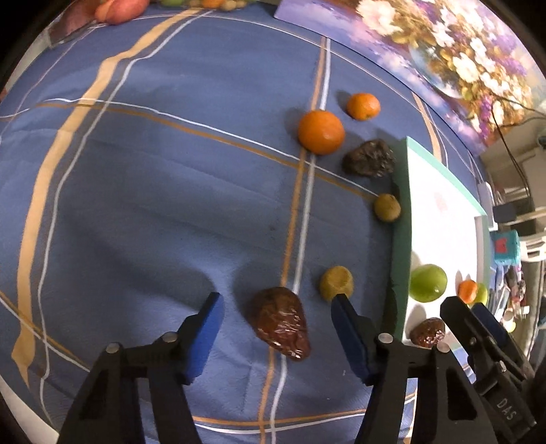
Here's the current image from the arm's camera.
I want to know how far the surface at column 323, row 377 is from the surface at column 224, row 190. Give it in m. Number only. 0.159
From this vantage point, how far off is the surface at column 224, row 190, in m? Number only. 0.136
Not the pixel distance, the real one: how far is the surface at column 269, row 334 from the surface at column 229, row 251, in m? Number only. 0.057
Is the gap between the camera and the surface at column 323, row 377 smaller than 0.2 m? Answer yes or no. yes
